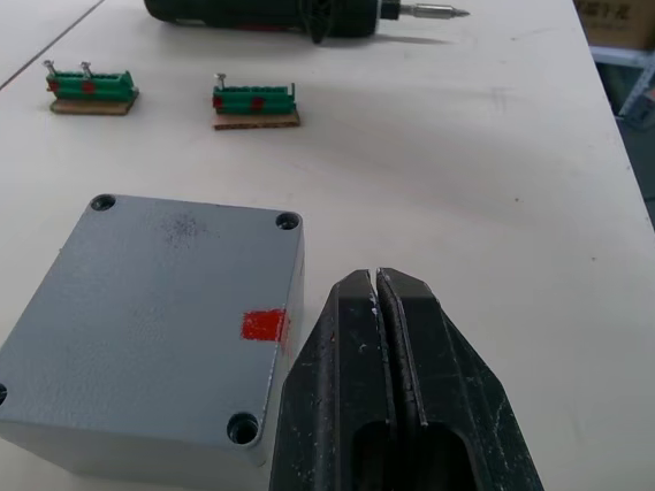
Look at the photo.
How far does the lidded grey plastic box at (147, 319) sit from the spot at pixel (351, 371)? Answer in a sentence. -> The distance of the spot at pixel (351, 371) from the lidded grey plastic box at (147, 319) is about 7.8 centimeters.
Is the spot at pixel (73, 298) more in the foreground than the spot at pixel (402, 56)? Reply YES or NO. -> YES
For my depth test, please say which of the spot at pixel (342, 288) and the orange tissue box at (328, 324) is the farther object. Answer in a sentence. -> This image doesn't seem to have an orange tissue box in it.
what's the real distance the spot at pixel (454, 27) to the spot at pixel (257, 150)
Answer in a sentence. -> Measured in 3D, the distance from the spot at pixel (454, 27) to the spot at pixel (257, 150) is 21.3 centimeters.
